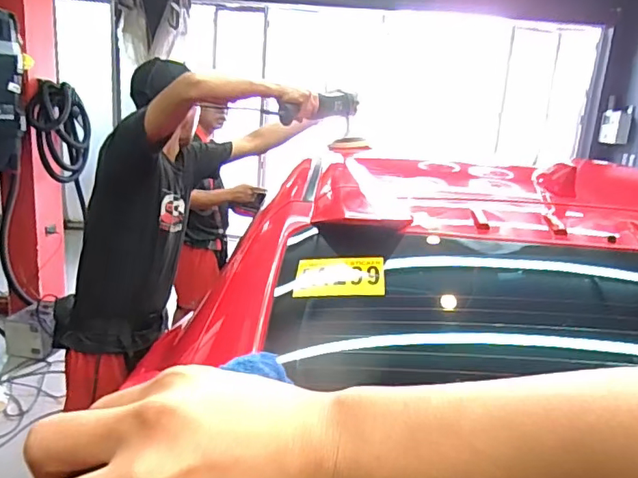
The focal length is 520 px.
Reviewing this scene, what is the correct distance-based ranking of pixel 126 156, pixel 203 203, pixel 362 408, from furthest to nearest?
pixel 203 203
pixel 126 156
pixel 362 408

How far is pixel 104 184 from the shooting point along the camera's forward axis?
125.3 cm

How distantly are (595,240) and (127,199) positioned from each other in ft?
3.304

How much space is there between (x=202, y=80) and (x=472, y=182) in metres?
0.607

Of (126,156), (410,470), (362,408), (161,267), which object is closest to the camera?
(410,470)

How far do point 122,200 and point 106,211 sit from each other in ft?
0.171

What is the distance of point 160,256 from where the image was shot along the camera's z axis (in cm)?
134.2

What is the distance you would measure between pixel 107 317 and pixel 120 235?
0.213 metres

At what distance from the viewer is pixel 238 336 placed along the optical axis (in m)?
0.792

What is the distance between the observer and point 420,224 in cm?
93.8

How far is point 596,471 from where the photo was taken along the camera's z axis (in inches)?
6.52

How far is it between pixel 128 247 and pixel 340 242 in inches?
23.29

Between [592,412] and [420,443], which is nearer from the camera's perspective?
[592,412]

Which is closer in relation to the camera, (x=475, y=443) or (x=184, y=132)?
(x=475, y=443)

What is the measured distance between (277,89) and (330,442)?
3.585ft

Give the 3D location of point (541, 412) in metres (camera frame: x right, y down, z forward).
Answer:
(0.078, 0.061, 0.182)

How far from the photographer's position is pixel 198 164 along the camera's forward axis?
4.946ft

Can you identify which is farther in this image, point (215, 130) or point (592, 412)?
point (215, 130)

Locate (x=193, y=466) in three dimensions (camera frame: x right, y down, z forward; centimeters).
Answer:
(-4.6, 8.4, 19.2)

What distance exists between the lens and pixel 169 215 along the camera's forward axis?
4.425 feet

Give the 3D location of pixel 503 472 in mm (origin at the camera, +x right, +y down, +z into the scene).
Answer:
(64, 81, 180)

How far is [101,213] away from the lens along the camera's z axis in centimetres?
126.9

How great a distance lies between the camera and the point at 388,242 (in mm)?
933
